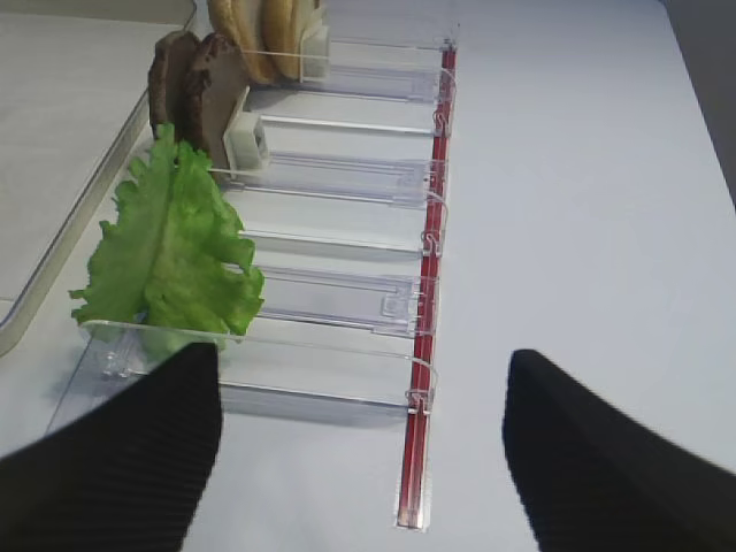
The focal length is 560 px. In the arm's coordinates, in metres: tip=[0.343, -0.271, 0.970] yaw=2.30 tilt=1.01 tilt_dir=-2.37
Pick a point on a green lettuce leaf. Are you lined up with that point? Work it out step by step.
Green lettuce leaf: pixel (174, 252)
Spot straight below the gripper: (389, 534)
Gap right in the image ≈ -0.106 m
Gap up in the image ≈ 0.117 m
Image right, in the arm's axes = (cos(yaw), sin(yaw)) = (cos(2.30), sin(2.30)) = (-0.666, 0.746)
Image up, in the arm's axes = (-sin(yaw), cos(yaw)) = (-0.746, -0.666)
Move = gap right × image right + gap up × image up = -0.106 × (-0.666, 0.746) + 0.117 × (-0.746, -0.666) = (-0.017, -0.157) m
Goal = tip + move = (0.343, -0.271) + (-0.017, -0.157) = (0.326, -0.428) m
Distance to move = √((-0.017)² + (-0.157)²) = 0.158 m
Lined up (within 0.02 m)? 0.158 ≥ 0.02, so no
